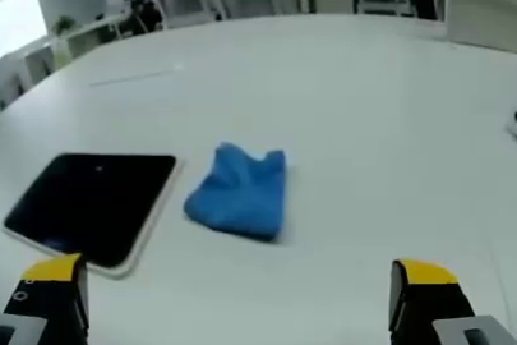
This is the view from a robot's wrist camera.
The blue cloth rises 0.8 in from the table.
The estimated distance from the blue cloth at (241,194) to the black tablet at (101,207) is 6.0 in.
